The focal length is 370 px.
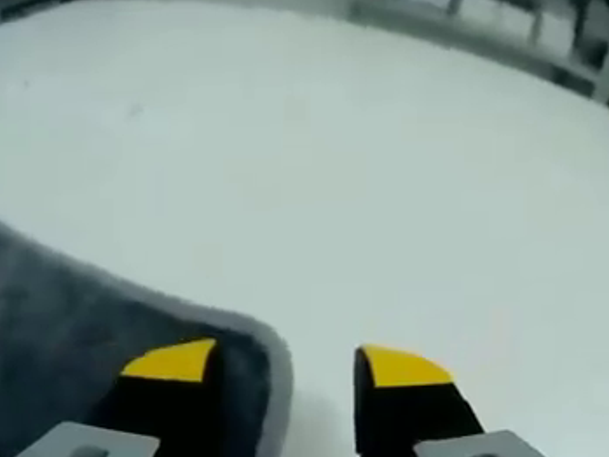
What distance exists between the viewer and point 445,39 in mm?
1985

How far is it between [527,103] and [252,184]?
0.50 m

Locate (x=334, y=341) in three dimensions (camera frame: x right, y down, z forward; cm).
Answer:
(1.4, 5.3, 16.8)

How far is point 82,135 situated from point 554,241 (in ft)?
1.28

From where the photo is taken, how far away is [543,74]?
1936mm

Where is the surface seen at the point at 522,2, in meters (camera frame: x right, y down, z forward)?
(1.437, -1.368, 1.741)

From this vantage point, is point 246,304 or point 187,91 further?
point 187,91

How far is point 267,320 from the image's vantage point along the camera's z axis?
0.17 meters

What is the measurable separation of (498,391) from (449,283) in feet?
0.23

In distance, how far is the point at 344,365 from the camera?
159mm

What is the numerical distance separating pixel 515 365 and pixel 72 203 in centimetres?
27.6

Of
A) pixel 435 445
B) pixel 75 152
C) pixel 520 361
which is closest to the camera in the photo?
pixel 435 445

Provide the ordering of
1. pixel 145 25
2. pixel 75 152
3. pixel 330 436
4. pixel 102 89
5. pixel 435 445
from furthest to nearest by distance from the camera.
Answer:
1. pixel 145 25
2. pixel 102 89
3. pixel 75 152
4. pixel 330 436
5. pixel 435 445

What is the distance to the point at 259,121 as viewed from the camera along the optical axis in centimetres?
31.4

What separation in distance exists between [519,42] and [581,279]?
1.93 metres

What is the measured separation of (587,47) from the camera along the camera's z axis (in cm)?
172.6

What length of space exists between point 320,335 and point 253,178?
4.95 inches

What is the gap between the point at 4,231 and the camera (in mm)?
168

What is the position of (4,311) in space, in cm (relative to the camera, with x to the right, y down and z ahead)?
(-14.0, 4.6, 13.1)

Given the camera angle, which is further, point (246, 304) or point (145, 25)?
point (145, 25)

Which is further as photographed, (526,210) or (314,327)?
(526,210)

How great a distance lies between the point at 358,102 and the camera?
379 millimetres

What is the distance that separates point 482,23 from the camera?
5.437 feet
